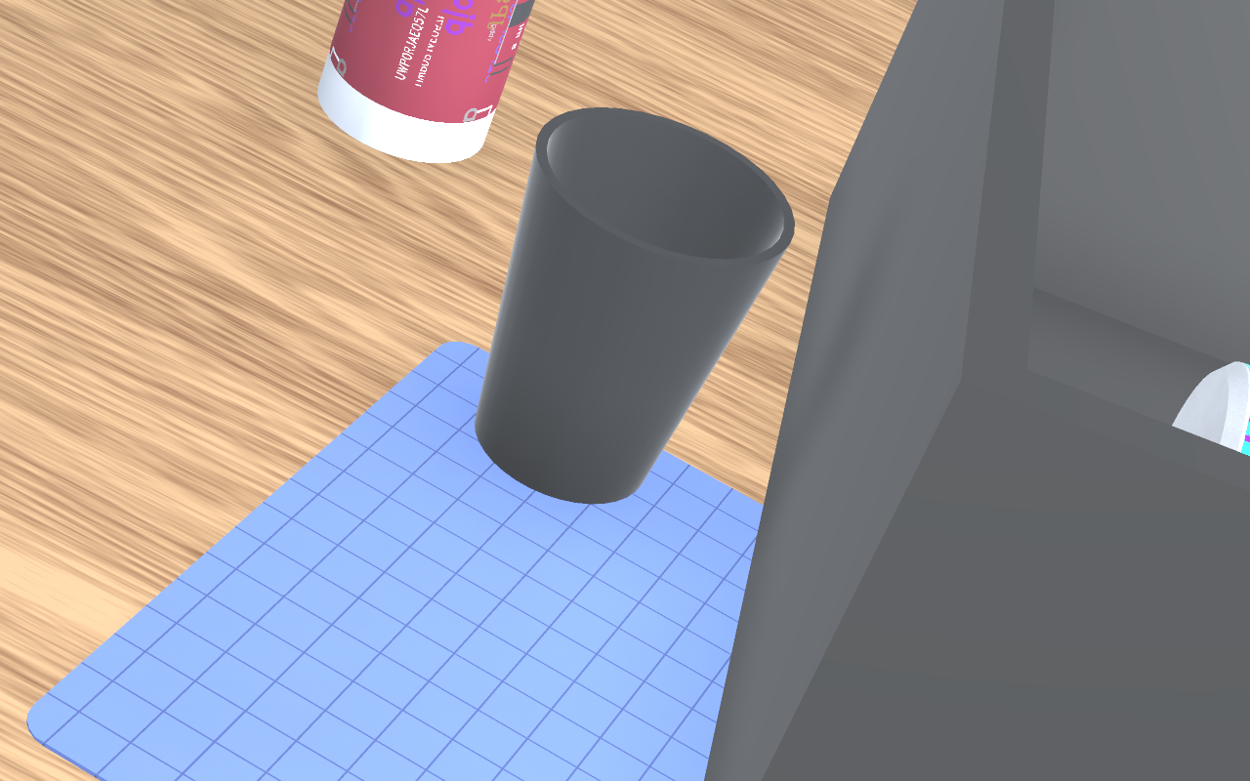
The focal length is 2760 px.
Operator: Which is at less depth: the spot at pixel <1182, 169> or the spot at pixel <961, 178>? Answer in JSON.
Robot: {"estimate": "spot at pixel <961, 178>"}
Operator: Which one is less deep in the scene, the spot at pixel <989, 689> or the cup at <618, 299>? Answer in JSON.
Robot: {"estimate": "spot at pixel <989, 689>"}
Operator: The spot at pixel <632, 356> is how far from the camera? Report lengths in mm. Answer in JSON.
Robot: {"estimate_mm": 704}
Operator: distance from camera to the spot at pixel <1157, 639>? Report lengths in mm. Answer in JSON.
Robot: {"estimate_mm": 537}
